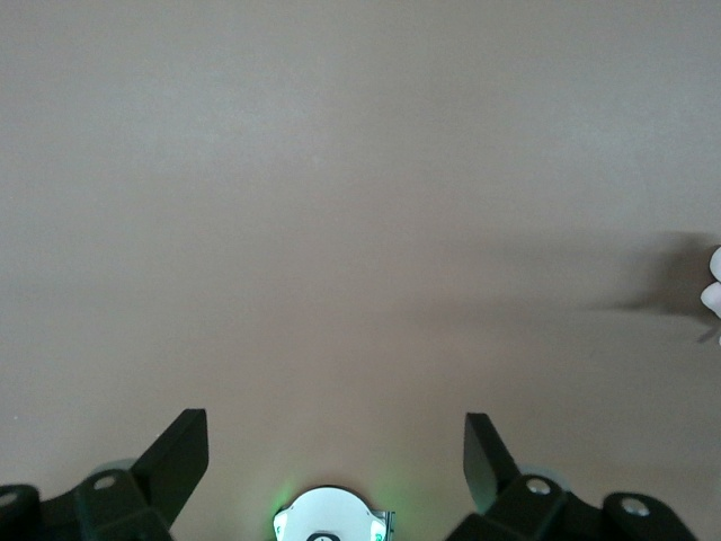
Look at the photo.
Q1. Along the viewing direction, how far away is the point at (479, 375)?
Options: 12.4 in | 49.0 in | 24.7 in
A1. 24.7 in

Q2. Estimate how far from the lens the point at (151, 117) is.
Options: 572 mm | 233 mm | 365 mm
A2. 572 mm

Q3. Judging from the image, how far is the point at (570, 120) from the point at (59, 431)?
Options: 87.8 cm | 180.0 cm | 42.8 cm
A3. 87.8 cm

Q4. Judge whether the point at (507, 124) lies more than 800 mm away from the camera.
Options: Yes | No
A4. No

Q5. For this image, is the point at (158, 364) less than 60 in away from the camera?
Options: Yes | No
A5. Yes

